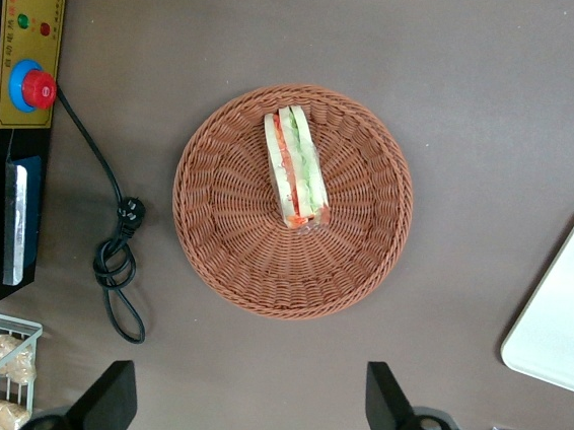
<question>In a horizontally flipped copy of this photo, is the sandwich to the left or right of the red button at (40, 89)?</question>
<answer>Left</answer>
<question>Suppose the robot spins its wrist half a turn around the camera's viewing axis. Would the red button at (40, 89) then appear left or right of the sandwich?</question>
<answer>Right</answer>
